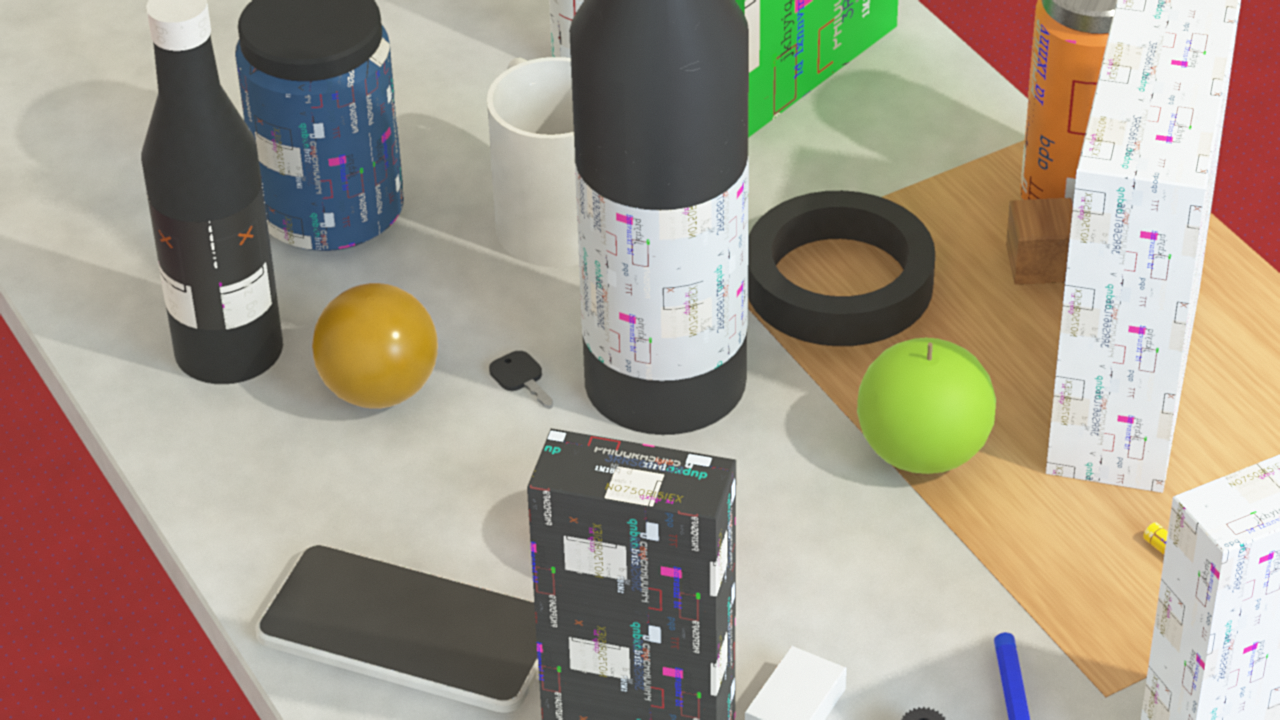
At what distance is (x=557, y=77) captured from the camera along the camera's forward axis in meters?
1.690

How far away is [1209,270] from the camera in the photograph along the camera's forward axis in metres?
1.679

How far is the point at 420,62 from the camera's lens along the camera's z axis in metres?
1.836

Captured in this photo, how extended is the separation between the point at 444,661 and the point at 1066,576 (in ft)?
1.035

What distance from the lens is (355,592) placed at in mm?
1501

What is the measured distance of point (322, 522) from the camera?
1.549 meters

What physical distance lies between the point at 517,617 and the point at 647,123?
25.3 centimetres

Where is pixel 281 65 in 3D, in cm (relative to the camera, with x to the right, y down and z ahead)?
(-19.3, -15.9, 161.7)

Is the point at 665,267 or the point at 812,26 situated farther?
the point at 812,26

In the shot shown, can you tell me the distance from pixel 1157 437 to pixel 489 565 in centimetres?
34.6

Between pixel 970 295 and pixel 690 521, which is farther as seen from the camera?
pixel 970 295

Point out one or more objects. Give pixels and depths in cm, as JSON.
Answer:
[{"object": "ball", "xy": [375, 345], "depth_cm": 156.5}, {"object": "box", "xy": [633, 580], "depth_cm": 134.1}]

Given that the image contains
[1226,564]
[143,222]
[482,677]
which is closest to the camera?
[1226,564]

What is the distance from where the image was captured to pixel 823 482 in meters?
1.563

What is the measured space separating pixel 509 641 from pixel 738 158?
26.5 centimetres

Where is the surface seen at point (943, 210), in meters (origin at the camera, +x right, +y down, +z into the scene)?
(0.174, -0.086, 1.722)

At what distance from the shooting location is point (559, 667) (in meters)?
1.394

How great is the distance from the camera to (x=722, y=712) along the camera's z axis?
140.5 cm
